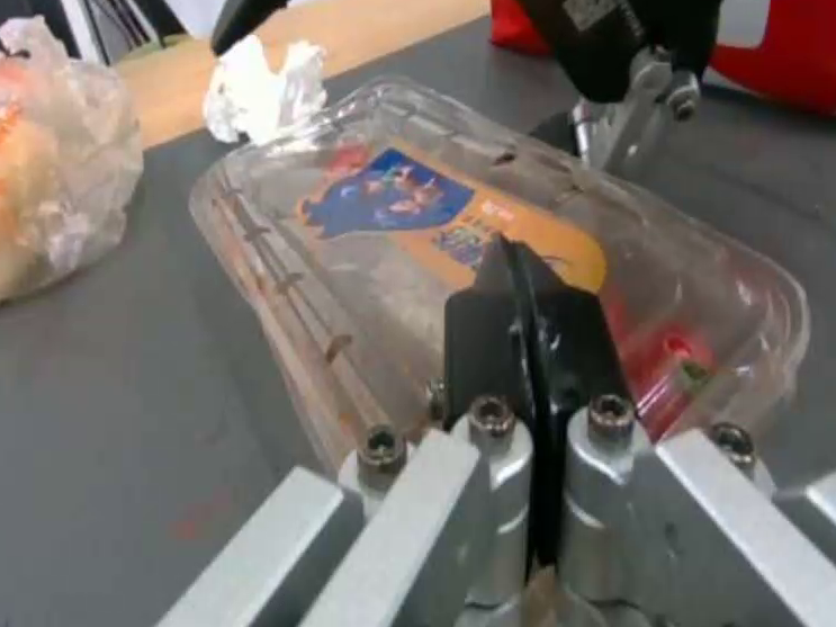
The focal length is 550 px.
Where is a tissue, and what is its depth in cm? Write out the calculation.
Position in the image: (252, 101)
Edges: (208, 89), (324, 89)
Size in the image = 324 - 208 = 116 px
True size ≈ 6.8 cm
Depth = focal length × true size / size in the image = 550 × 6.8 / 116 = 32.2 cm
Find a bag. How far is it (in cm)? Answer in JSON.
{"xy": [32, 139], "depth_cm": 22.9}
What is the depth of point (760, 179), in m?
0.230
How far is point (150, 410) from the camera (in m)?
0.184
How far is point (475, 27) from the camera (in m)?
0.452
